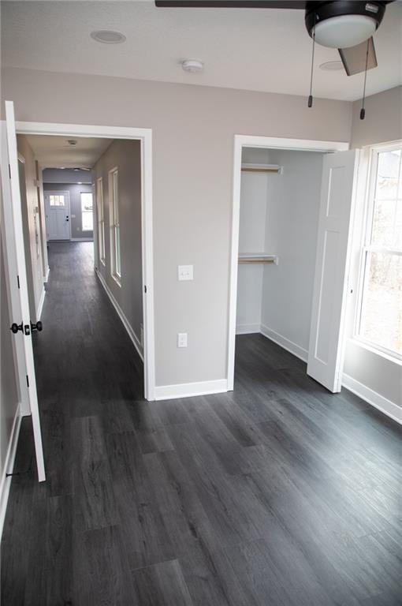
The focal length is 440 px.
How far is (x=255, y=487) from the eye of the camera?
104 inches

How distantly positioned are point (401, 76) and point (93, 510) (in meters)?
3.38

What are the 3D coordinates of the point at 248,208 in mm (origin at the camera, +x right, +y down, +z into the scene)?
(582, -1149, 5324)

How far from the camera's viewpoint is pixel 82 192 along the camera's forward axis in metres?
17.2

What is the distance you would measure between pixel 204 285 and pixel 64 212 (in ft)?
49.0

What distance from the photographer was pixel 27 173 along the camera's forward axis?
19.8ft

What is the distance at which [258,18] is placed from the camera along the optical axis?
206cm

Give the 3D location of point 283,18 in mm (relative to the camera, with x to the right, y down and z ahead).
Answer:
(388, -1337, 2055)

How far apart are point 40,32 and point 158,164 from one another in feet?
3.99

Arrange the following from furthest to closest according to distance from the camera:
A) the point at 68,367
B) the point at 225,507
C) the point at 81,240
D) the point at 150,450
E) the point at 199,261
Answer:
the point at 81,240 > the point at 68,367 > the point at 199,261 > the point at 150,450 > the point at 225,507

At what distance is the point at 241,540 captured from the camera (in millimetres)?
2225

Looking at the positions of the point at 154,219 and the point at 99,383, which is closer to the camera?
the point at 154,219

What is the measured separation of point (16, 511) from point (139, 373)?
80.9 inches

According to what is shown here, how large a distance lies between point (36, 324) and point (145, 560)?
135 centimetres

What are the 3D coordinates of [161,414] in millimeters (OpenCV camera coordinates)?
(-314, 899, 3518)

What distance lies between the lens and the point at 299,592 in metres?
1.92

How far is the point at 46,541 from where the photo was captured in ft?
7.19

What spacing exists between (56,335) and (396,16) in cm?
474

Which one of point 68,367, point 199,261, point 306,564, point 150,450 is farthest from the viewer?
point 68,367

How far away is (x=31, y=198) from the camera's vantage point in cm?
666

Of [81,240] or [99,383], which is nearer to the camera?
[99,383]

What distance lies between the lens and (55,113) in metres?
3.00

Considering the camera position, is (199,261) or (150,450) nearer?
(150,450)
